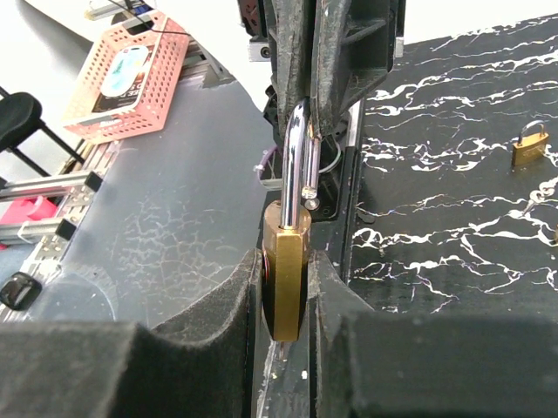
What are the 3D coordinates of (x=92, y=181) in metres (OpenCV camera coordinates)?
(-0.354, -0.052, 0.747)

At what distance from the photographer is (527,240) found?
370 millimetres

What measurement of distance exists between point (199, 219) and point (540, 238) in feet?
1.471

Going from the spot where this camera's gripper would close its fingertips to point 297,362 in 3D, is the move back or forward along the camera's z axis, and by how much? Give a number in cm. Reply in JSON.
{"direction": "forward", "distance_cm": 25.2}

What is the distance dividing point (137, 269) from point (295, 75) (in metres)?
0.524

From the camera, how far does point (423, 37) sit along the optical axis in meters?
0.619

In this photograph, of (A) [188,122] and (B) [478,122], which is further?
(A) [188,122]

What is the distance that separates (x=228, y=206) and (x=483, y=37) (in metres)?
0.475

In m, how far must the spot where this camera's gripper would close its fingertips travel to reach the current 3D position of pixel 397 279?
0.291

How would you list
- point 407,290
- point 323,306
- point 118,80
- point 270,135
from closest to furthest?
point 323,306 < point 407,290 < point 270,135 < point 118,80

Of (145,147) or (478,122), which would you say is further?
(145,147)

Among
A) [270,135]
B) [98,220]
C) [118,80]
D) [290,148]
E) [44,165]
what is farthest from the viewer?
[44,165]

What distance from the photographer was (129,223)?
2.142 ft

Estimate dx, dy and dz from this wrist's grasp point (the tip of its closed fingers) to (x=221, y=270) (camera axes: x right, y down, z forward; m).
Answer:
(-0.080, 0.063, 0.363)

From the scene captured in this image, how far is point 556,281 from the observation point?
1.109 feet

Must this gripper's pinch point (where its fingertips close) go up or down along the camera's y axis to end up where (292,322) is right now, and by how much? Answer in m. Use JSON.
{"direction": "down", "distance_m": 0.018}

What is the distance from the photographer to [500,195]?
410mm

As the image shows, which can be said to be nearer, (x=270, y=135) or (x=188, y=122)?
(x=270, y=135)

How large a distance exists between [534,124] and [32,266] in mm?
791

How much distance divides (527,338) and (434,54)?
0.653m

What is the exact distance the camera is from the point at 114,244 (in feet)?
2.094

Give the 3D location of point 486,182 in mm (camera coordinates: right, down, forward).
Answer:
(244, -31, 425)

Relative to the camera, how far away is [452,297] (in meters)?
0.370

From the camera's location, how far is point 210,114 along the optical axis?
74.0cm

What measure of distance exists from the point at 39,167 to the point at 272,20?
201.0 centimetres

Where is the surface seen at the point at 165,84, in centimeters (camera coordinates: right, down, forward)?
(-23.4, -25.7, 80.3)

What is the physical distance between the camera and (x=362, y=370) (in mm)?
30
